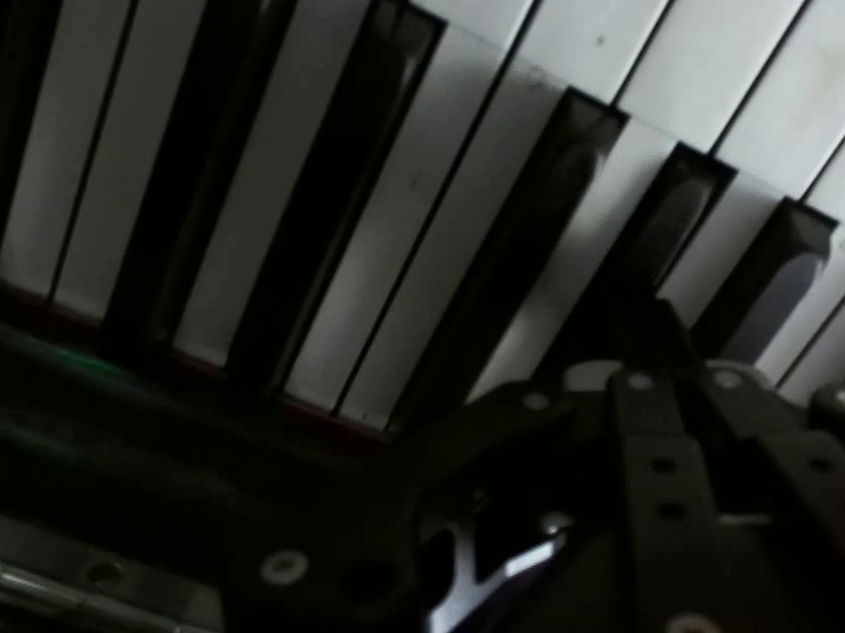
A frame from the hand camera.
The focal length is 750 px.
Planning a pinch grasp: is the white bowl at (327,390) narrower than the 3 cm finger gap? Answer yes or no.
I can't see the white bowl here.
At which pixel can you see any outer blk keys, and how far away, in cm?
(578,166), 15 cm
